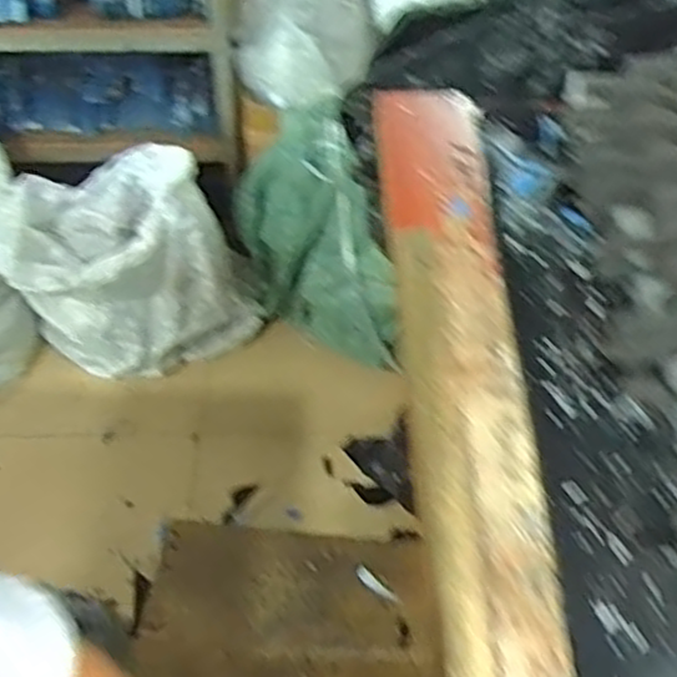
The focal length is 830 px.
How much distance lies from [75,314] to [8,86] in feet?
1.623

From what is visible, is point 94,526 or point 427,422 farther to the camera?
point 94,526

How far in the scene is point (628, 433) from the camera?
726 mm

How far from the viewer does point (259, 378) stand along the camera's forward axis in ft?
6.347

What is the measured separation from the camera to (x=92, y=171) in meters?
1.763

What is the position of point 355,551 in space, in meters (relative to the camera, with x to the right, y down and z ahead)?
(0.034, 0.415, 1.626)

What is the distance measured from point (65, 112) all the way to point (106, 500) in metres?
0.838

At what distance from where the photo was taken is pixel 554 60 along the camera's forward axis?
106.4cm

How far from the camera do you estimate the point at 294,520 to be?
1768 mm

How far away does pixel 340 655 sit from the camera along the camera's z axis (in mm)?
1449

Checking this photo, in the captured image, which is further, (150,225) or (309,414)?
(309,414)

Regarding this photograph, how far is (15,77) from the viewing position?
1.737m

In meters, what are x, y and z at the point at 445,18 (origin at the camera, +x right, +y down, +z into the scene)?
(0.150, -0.449, 1.163)

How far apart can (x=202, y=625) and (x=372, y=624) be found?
303 millimetres

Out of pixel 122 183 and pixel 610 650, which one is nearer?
pixel 610 650

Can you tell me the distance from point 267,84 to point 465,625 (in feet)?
4.725

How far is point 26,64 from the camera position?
1720mm

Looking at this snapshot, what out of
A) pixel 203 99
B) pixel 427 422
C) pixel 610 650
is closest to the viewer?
pixel 610 650

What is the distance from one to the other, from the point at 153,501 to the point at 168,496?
0.033 meters

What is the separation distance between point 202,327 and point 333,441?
1.339ft

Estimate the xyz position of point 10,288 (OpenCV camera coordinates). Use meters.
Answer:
(-0.664, -0.101, 1.701)

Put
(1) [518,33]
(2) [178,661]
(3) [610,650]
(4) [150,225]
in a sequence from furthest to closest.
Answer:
(4) [150,225] > (2) [178,661] > (1) [518,33] > (3) [610,650]

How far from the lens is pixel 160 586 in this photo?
4.999 feet
